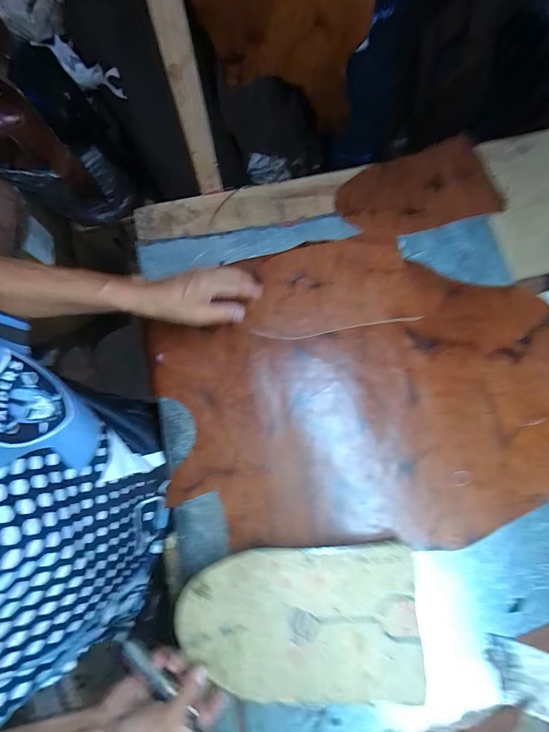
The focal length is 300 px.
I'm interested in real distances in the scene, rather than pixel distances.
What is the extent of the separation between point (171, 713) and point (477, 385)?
573 millimetres

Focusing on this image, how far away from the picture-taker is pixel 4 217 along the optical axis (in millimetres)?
1091

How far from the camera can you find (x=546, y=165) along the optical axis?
0.57 meters

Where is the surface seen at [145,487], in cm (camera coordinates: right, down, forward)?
(-15.1, 14.3, 35.7)

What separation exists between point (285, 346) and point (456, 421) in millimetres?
294

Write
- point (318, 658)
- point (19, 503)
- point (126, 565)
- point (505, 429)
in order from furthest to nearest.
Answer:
point (505, 429)
point (318, 658)
point (126, 565)
point (19, 503)

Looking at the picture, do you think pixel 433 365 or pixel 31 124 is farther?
pixel 31 124

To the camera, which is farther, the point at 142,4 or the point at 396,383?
the point at 142,4

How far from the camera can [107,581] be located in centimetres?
29.0

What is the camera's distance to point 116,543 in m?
0.30

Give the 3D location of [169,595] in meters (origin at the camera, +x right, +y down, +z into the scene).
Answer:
(-0.145, 0.316, 0.418)

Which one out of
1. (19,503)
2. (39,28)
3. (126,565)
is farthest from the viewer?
(39,28)

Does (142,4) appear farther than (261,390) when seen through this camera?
Yes

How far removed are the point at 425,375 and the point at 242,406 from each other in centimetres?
29.7

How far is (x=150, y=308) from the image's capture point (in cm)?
38.6

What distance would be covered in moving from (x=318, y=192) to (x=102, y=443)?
53.6 cm

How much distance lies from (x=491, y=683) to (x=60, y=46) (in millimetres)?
1724

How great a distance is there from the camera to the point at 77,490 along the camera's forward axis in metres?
0.27

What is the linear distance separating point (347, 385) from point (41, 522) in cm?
39.1

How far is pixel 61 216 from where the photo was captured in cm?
116.9

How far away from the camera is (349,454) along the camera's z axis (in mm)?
460

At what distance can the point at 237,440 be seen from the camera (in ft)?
1.51

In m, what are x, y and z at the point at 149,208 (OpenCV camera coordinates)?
(-0.222, -0.279, 0.539)
